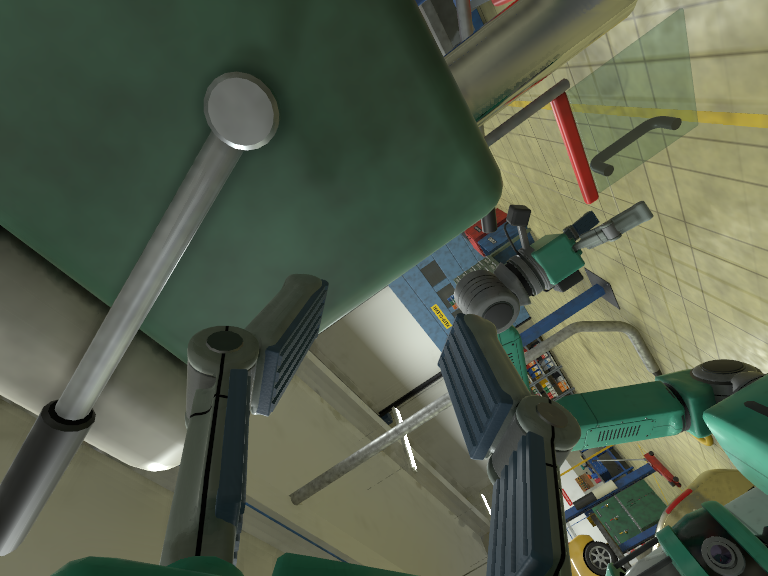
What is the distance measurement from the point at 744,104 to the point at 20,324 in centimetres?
224.0

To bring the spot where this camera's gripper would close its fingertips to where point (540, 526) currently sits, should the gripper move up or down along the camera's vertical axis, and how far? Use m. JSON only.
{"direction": "down", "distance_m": 0.024}

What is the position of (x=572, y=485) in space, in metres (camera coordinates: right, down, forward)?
(5.532, 5.796, 11.416)

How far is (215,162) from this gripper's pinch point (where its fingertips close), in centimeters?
10.1

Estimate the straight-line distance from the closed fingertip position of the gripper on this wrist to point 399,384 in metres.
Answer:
10.33

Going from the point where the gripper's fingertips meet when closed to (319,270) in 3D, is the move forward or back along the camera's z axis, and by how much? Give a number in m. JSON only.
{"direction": "forward", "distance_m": 0.086}

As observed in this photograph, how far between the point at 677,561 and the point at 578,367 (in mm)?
8895

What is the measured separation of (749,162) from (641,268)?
158.0cm

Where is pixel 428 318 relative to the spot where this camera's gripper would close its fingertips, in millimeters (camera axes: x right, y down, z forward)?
(1059, 709, 9137)

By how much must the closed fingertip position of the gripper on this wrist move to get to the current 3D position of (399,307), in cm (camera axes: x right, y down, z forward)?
(36.1, 43.8, 895.3)

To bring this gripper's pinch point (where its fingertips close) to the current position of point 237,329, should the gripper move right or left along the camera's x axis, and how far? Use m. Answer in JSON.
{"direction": "left", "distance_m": 0.035}

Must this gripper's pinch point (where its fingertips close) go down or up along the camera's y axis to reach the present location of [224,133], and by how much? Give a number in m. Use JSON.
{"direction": "up", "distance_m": 0.077}

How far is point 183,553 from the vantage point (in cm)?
5.6

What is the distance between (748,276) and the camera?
2130 mm

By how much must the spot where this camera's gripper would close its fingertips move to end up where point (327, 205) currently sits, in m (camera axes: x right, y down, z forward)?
(-0.029, -0.059, 0.071)

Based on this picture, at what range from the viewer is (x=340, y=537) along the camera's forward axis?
5.10m

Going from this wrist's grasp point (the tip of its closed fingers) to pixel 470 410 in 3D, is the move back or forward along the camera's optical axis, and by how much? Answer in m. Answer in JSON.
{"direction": "back", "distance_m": 0.017}

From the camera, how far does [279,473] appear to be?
5562 mm

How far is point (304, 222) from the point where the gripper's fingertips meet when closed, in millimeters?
98

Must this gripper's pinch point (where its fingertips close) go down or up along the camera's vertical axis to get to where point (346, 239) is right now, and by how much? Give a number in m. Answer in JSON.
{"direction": "up", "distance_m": 0.043}
